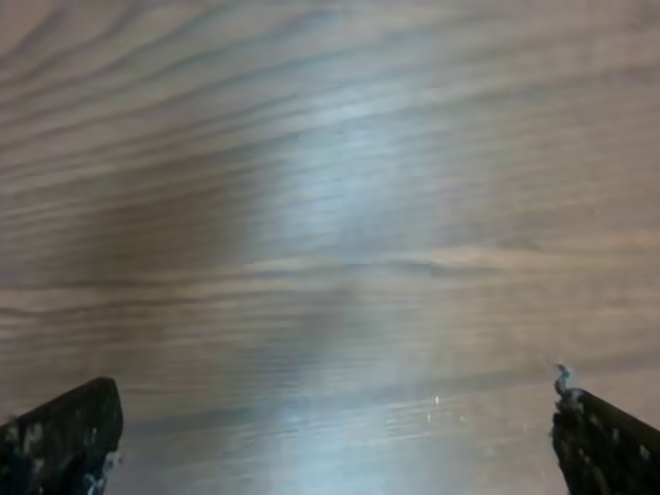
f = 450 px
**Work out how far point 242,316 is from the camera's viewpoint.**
22.3 cm

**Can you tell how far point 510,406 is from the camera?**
25.1 cm

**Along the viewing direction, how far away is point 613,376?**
25.9 cm

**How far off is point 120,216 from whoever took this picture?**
20.9 cm

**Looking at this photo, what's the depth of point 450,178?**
22.9 cm

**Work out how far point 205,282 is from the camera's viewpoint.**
21.8 cm

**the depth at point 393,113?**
22.1 cm

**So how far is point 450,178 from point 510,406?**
13.5 cm

